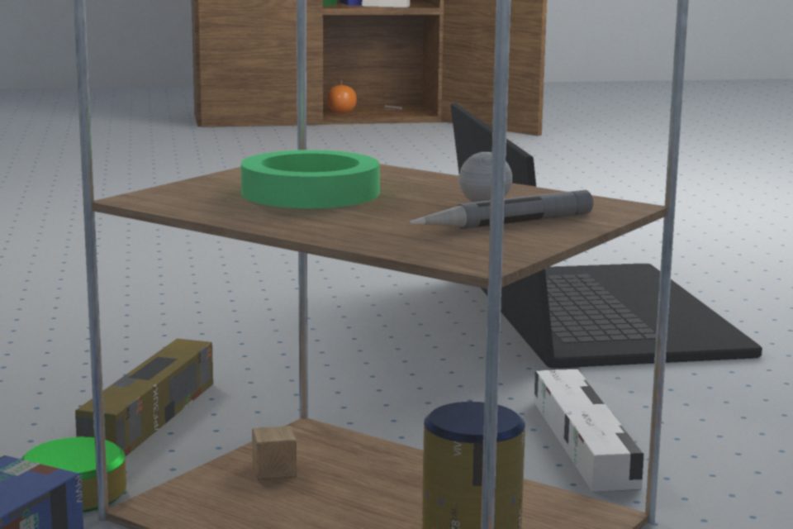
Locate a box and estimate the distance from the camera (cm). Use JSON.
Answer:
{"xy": [151, 393], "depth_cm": 127.6}

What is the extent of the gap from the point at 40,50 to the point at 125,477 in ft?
7.952

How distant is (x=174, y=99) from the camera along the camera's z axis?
326.9 centimetres

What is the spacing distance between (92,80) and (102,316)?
75.14 inches

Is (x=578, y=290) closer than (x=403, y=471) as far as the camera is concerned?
No

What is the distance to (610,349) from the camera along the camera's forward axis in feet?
4.928

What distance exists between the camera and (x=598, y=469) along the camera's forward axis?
1170mm

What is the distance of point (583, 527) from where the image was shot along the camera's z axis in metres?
1.095

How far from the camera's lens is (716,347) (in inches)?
59.51

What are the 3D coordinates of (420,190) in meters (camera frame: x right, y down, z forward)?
(0.019, -0.058, 1.100)

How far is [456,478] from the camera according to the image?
994 mm

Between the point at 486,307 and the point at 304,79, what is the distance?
0.540 meters

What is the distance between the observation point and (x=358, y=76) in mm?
3114

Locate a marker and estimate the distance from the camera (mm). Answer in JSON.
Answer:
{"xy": [513, 210], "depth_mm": 987}

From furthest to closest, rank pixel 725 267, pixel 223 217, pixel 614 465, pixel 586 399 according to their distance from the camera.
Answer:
pixel 725 267, pixel 586 399, pixel 614 465, pixel 223 217

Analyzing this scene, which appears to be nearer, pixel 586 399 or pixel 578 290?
pixel 586 399

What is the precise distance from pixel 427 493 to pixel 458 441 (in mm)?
56

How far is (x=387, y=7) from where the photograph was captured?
2943 millimetres

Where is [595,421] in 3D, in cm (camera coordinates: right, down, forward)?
(17.6, 13.9, 124.1)
